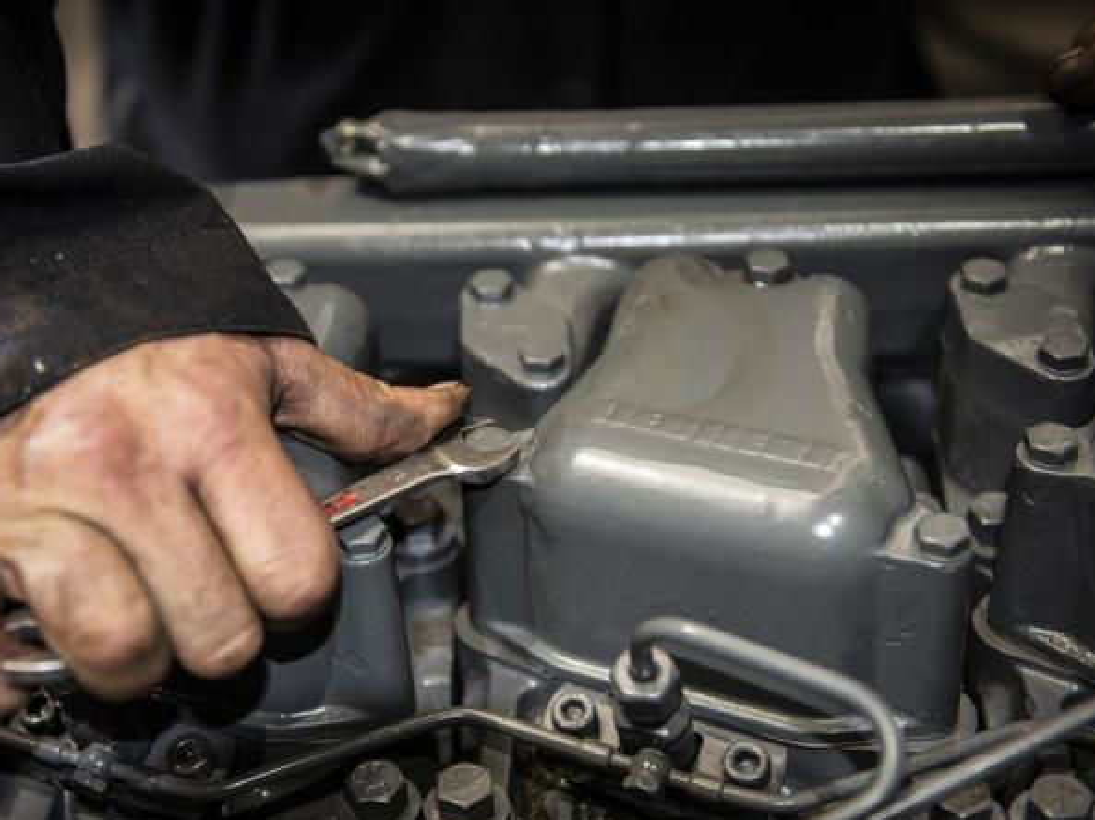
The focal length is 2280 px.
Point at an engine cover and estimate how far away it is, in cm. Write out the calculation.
Position in the image: (724, 503)
Edges: (532, 444), (964, 580)
Size in pixels = √((964 - 532)² + (580 - 444)²) = 453 px
Real size ≈ 12.5 cm
Depth = focal length · real size / size in pixels = 2280 · 12.5 / 453 = 62.9 cm
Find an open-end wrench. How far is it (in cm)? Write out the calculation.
Position in the image: (342, 508)
Edges: (2, 667), (523, 434)
Size in pixels = √((523 - 2)² + (667 - 434)²) = 571 px
Real size ≈ 16.1 cm
Depth = focal length · real size / size in pixels = 2280 · 16.1 / 571 = 64.3 cm
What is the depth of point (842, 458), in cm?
61.3
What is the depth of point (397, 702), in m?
0.66
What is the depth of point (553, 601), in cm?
65.0
